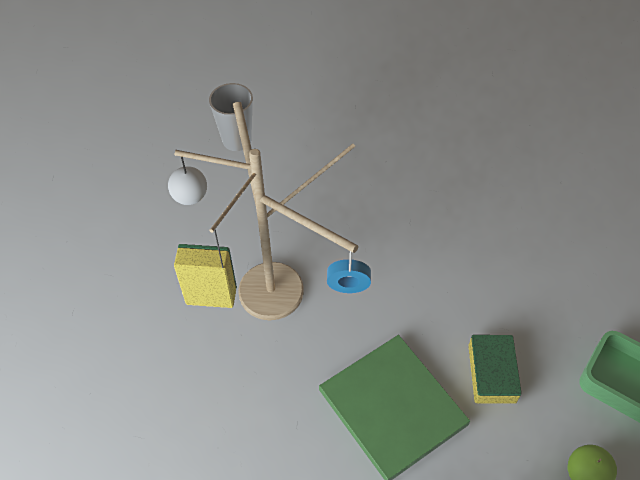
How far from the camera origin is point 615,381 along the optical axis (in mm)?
1256

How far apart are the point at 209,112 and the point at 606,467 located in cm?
101.9

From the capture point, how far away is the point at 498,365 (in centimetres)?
123.6

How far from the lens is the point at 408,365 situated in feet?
4.120

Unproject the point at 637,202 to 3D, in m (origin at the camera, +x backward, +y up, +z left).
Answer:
(-1.467, 0.072, -0.614)

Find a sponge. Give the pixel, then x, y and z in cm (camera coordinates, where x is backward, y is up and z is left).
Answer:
(494, 369), at (-123.2, -21.0, -28.3)

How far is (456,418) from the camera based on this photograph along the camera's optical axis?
120.4cm

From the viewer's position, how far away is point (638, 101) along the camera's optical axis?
1618 millimetres

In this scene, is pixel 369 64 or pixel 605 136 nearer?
pixel 605 136

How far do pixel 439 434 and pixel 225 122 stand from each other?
0.598 meters

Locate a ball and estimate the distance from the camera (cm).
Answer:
(187, 185), 108.7 cm

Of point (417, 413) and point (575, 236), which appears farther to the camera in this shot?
point (575, 236)

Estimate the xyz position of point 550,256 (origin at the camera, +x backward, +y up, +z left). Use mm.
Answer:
(-1399, -30, -425)

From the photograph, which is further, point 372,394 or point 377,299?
point 377,299

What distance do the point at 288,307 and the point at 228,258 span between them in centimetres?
26.9

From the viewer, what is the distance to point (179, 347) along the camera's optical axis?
4.267ft

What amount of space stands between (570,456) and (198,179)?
2.285 ft

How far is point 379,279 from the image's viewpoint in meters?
1.374

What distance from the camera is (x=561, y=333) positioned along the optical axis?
131.0 cm
